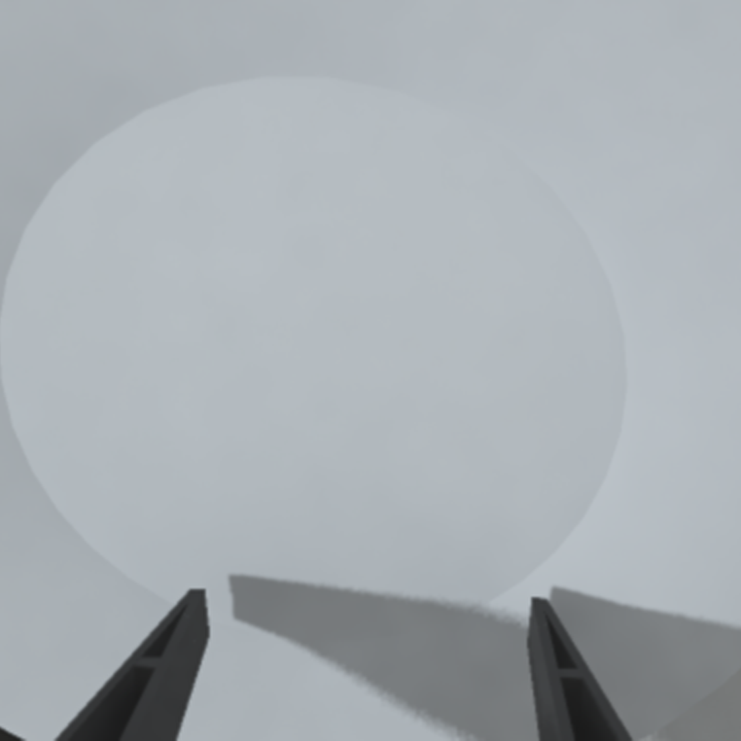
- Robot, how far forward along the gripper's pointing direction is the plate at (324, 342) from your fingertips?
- 0.6 centimetres
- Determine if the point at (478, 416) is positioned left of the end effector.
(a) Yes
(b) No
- b
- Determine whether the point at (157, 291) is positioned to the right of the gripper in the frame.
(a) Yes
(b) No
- b
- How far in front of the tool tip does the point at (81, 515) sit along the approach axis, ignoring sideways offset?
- 0.6 centimetres
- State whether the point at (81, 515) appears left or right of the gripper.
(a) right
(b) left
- b
